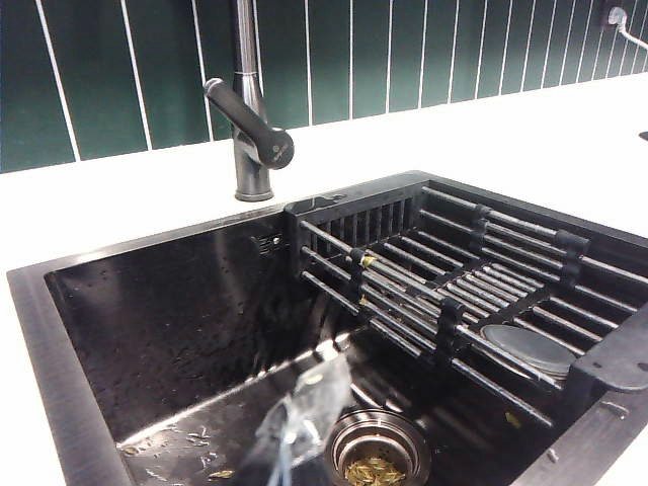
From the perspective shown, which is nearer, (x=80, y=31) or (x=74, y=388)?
(x=74, y=388)

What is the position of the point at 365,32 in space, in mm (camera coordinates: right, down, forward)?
(47, -310, 677)

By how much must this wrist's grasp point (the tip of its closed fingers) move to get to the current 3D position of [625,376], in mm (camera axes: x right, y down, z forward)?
(178, 38, 172)

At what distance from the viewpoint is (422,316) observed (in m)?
0.39

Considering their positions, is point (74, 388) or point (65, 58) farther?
point (65, 58)

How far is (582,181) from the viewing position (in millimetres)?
616

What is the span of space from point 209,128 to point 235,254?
18.7cm

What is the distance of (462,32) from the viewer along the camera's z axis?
0.80 m

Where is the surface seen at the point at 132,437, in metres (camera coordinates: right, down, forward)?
(-0.211, 0.204, 0.486)

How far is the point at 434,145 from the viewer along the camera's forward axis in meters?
0.80

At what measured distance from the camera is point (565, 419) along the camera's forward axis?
29.1 centimetres

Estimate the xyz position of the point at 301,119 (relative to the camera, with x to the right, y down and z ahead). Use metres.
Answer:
(-0.045, -0.178, 0.660)

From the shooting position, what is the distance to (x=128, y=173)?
52.7 centimetres

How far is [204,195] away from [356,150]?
26.8 centimetres

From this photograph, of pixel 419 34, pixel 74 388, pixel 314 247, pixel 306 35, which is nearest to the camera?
pixel 74 388

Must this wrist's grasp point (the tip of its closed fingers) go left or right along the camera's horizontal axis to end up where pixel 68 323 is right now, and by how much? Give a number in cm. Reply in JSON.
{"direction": "left", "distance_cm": 22.3}

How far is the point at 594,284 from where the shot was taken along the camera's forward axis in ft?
1.49

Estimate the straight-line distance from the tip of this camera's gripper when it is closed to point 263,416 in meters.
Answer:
0.46

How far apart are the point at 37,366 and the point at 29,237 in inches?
9.13

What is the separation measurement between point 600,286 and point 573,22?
2.617ft

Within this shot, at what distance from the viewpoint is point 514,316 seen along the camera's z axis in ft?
1.47

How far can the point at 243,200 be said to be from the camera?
551mm

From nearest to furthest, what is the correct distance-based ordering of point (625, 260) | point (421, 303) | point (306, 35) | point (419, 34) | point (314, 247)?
point (421, 303) → point (625, 260) → point (314, 247) → point (306, 35) → point (419, 34)

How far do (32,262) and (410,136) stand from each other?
587mm

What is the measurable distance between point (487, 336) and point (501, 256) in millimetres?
172

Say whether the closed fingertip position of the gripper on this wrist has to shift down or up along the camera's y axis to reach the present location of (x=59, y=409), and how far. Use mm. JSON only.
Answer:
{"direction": "down", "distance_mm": 51}
